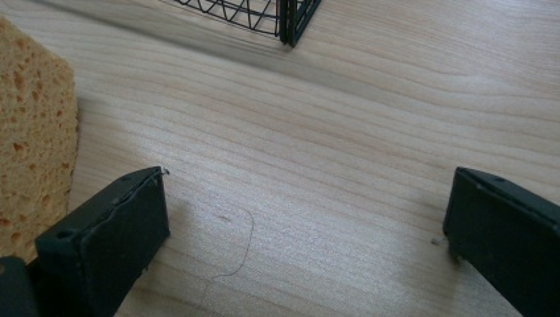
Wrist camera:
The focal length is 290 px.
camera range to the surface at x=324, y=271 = 90 millimeters
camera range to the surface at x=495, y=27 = 139 millimeters
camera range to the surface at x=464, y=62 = 128 millimeters
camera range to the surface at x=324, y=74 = 126 millimeters
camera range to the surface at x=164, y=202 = 81 millimeters
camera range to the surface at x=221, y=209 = 100 millimeters
